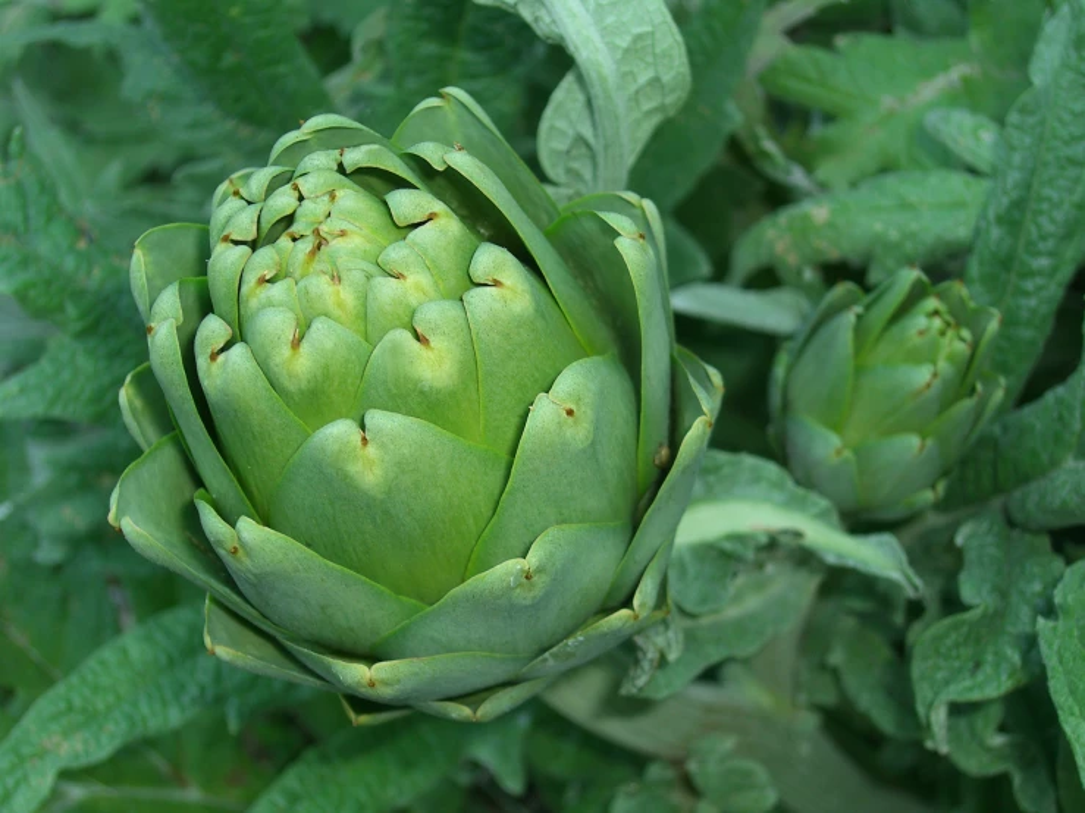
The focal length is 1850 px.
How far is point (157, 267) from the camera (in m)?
0.360
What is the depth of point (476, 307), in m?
0.333
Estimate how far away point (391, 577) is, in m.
0.337
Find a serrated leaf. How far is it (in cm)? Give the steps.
Position in the image: (866, 226)
Edge pixels: (731, 256), (981, 203)
Size in the image = √((981 - 731)² + (256 - 203)²) = 256 px
Actual size ≈ 6.0 cm
Distance from the camera = focal length × actual size / size in the image = 1850 × 6.0 / 256 = 43.4 cm
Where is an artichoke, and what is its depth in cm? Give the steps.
Position in the image: (410, 414)
Edge pixels: (282, 137), (542, 687)
Size in the image = √((542 - 282)² + (687 - 137)²) = 608 px
Actual size ≈ 11.1 cm
Distance from the camera = focal length × actual size / size in the image = 1850 × 11.1 / 608 = 33.8 cm
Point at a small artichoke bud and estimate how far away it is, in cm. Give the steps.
Position in the image: (884, 394)
Edge pixels: (822, 490), (958, 282)
Size in the image = √((958 - 822)² + (490 - 282)²) = 249 px
Actual size ≈ 5.3 cm
Distance from the camera = focal length × actual size / size in the image = 1850 × 5.3 / 249 = 39.4 cm
